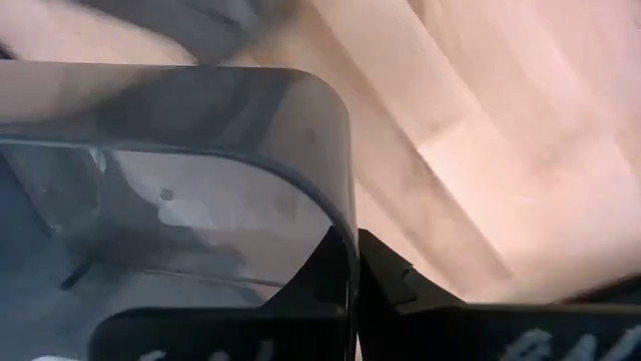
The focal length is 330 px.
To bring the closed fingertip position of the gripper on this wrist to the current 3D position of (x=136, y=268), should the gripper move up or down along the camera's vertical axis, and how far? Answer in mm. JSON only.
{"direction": "down", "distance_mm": 36}

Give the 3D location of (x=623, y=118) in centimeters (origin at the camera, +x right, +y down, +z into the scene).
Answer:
(17.1, -3.6, 18.1)

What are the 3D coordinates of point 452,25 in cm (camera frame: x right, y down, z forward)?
(7.3, -8.6, 17.8)

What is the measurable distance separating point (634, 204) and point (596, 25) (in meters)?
0.114

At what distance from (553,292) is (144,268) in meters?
0.288

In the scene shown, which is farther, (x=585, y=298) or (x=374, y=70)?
(x=585, y=298)

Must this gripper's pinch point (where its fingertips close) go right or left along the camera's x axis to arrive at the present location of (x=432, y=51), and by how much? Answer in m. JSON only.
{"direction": "right", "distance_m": 0.054}

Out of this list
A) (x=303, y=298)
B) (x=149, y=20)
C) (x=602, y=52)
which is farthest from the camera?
(x=149, y=20)

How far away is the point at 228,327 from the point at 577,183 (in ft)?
0.785

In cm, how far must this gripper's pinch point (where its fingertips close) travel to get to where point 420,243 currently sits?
15.2

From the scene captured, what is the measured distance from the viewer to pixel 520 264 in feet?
0.770

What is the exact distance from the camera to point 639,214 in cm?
20.2

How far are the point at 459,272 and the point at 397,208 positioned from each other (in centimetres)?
7.3

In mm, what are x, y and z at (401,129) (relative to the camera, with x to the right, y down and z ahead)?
(52, -34, 209)

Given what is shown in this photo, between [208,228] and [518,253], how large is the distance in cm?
21.3

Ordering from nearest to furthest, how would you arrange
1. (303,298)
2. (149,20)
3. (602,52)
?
(303,298) < (602,52) < (149,20)

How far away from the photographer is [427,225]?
237mm

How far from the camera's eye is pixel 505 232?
226mm

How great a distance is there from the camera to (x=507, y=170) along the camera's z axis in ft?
0.679

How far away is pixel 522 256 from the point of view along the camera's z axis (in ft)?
0.760

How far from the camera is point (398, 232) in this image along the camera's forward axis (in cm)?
24.4

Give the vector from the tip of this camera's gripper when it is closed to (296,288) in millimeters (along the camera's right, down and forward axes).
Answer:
(-15, 3, -44)

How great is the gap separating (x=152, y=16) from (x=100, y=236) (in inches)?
5.63

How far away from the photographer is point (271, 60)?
0.206 m

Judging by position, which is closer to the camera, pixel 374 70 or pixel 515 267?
pixel 374 70

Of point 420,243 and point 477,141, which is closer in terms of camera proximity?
point 477,141

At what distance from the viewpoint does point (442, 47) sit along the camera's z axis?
0.603ft
